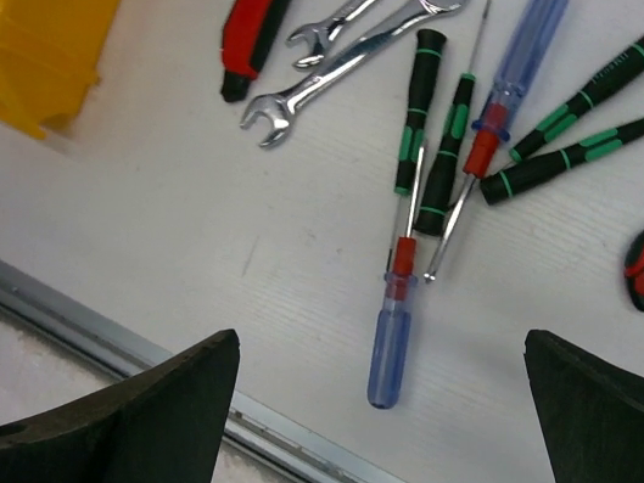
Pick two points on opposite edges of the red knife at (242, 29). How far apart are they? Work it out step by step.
Actual span ≈ 3.3 cm
Edges: (225, 22), (273, 42)
Span in pixels = √((273 - 225)² + (42 - 22)²) = 52 px
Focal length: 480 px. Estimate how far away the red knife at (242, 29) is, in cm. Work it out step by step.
Depth = focal length · actual span / span in pixels = 480 · 3.3 / 52 = 30.5 cm
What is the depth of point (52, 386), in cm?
35.3
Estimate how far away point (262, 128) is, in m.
0.322
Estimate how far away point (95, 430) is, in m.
0.077
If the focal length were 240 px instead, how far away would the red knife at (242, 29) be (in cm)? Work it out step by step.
Depth = focal length · actual span / span in pixels = 240 · 3.3 / 52 = 15.2 cm
